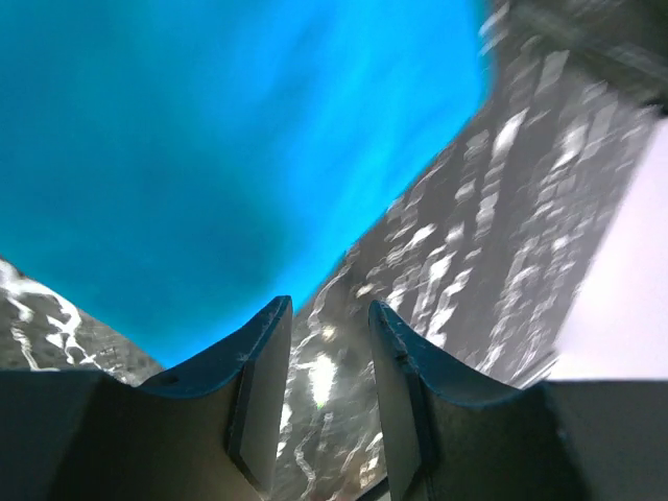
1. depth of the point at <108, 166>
about 13.2 cm
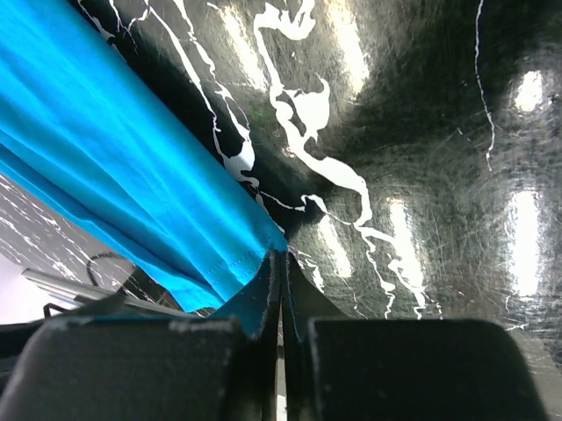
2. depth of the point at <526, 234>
about 11.4 cm
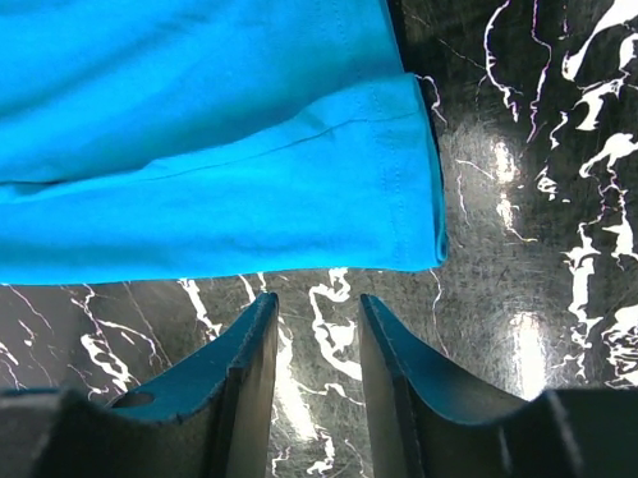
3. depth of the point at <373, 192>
about 20.3 cm
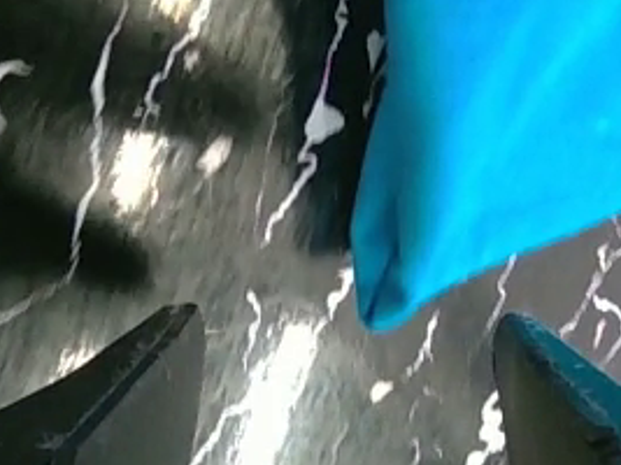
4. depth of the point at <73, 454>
about 8.8 cm
